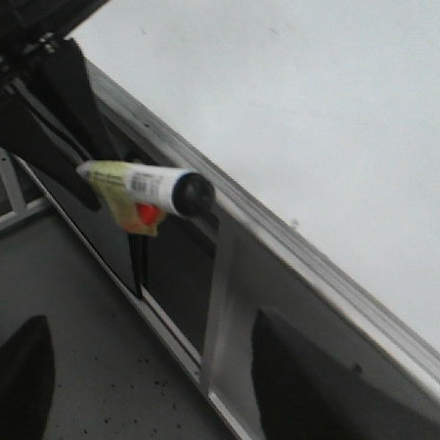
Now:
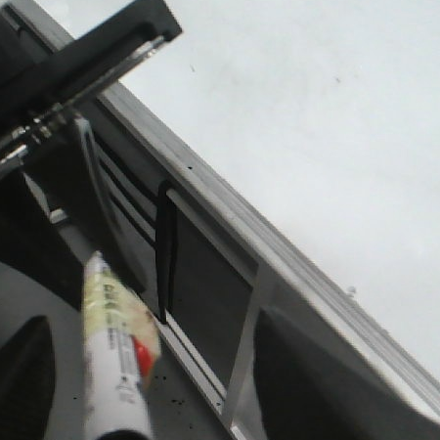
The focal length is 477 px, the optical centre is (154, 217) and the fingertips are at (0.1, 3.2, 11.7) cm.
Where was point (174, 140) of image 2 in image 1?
[131, 101]
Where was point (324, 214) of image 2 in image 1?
[268, 156]
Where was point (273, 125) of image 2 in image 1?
[220, 78]
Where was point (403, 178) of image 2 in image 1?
[333, 116]
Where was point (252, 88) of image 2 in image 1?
[199, 45]
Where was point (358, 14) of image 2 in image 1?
out of view
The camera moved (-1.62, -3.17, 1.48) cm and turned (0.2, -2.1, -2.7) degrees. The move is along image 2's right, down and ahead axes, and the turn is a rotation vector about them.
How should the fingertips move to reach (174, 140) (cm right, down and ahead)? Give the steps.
In image 1: (131, 101)
Lens distortion: small
With the camera's turn undone = (131, 101) rotated by (-0.2, 2.1, 2.7) degrees = (154, 102)
Shift in y = 102 - 140 = -38 px
Pixels from centre = 102 - 217 = -115 px
Depth = (focal length * move down - pixels from centre * move ahead) / shift = (477 * (-3.17) - (-115) * 1.48) / (-38) = (-1512.09 - (-170.2)) / (-38) = -1341.89 / (-38) = 35.3 cm
Right of the camera = (x - centre x) * depth / focal length = (174 - 154) * 35.3 / 477 = 1.5 cm
Down from the camera = (y - centre y) * depth / focal length = (140 - 217) * 35.3 / 477 = -5.7 cm
Offset = (right, down, depth) - fingertips = (1.5, -5.7, 35.3) - (0.1, 3.2, 11.7) = (1.4, -8.9, 23.6) cm
Is that point where the fingertips would close? no
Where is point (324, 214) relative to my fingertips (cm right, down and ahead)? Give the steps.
In image 1: (268, 156)
Lens distortion: small
With the camera's turn undone = (268, 156) rotated by (-0.2, 2.1, 2.7) degrees = (289, 163)
Shift in y = 163 - 214 = -51 px
Pixels from centre = 163 - 217 = -54 px
Depth = (focal length * move down - pixels from centre * move ahead) / shift = (477 * (-3.17) - (-54) * 1.48) / (-51) = (-1512.09 - (-79.92)) / (-51) = -1432.17 / (-51) = 28.1 cm
Right of the camera = (x - centre x) * depth / focal length = (324 - 154) * 28.1 / 477 = 10.0 cm
Down from the camera = (y - centre y) * depth / focal length = (214 - 217) * 28.1 / 477 = -0.2 cm
Offset = (right, down, depth) - fingertips = (10.0, -0.2, 28.1) - (0.1, 3.2, 11.7) = (9.9, -3.4, 16.4) cm
Is that point where the fingertips would close? no
